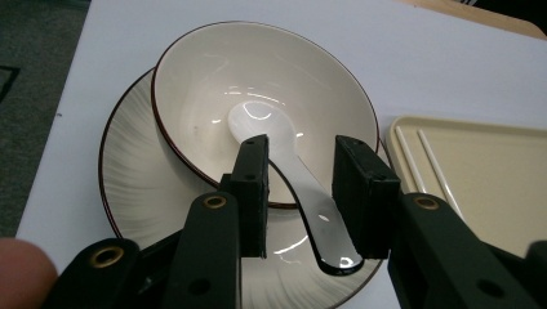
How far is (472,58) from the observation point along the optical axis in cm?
38.7

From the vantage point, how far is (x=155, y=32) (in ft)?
0.769

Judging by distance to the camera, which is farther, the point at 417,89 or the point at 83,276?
the point at 417,89

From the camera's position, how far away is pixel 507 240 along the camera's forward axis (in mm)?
238

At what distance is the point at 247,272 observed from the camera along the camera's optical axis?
15.6 cm

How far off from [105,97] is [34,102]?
911 mm

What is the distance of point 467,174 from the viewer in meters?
0.262

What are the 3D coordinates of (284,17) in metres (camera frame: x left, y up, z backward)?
(-0.012, 0.148, -0.300)

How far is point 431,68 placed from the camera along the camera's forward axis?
0.341m

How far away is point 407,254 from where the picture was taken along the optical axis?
0.071m

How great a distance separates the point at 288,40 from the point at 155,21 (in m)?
0.138

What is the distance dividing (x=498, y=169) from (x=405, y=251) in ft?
0.931

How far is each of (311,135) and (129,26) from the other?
0.177 meters

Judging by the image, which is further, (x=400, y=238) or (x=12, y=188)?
(x=12, y=188)

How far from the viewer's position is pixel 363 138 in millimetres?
154

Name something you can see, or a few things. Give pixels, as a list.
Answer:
- spoon (289, 187)

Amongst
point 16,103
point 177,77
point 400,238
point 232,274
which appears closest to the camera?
point 232,274

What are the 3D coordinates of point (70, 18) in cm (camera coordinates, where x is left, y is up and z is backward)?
(76.1, 51.0, -103.9)
